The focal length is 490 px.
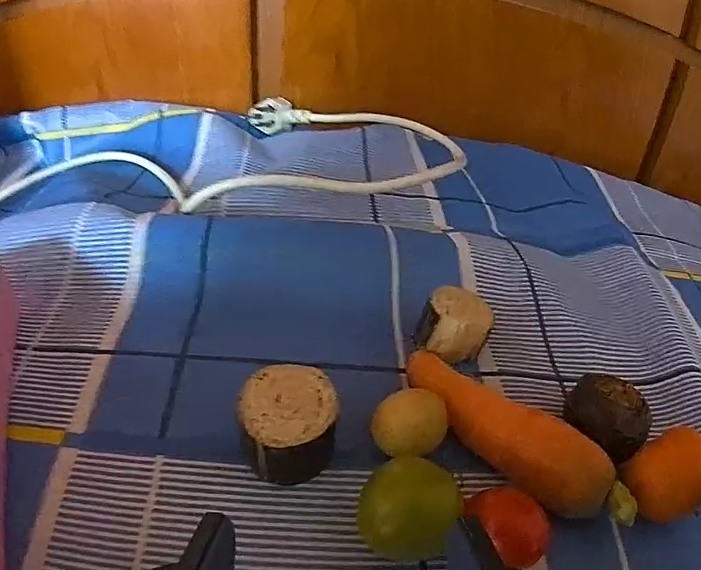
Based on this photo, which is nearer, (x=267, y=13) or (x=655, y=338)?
(x=655, y=338)

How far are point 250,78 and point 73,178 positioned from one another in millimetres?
167

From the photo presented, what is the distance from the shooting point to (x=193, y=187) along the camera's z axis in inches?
12.73

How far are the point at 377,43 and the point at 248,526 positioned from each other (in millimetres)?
376

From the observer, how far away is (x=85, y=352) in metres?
0.198

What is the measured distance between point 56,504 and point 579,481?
0.186 metres

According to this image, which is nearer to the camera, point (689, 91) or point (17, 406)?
point (17, 406)

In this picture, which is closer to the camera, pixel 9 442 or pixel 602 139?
pixel 9 442

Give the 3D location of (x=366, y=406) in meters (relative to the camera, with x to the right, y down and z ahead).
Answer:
(0.007, 0.049, 0.192)

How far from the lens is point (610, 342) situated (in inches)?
9.35

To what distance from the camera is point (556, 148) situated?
1.448 ft

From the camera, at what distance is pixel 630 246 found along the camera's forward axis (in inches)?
11.63

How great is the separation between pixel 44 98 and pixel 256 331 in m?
0.347

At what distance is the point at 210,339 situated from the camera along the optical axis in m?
0.213

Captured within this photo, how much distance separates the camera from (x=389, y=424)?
16.7 cm

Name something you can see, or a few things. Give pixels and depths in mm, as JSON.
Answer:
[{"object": "red tomato", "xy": [515, 524], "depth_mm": 134}, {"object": "green fruit", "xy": [408, 509], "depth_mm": 132}, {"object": "dark round vegetable", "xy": [610, 414], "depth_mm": 177}, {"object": "small yellow fruit", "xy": [409, 420], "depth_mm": 166}, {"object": "carrot", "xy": [511, 438], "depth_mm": 163}]

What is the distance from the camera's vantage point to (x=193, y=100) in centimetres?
39.6

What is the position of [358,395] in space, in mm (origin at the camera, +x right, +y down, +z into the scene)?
(3, 45, 197)
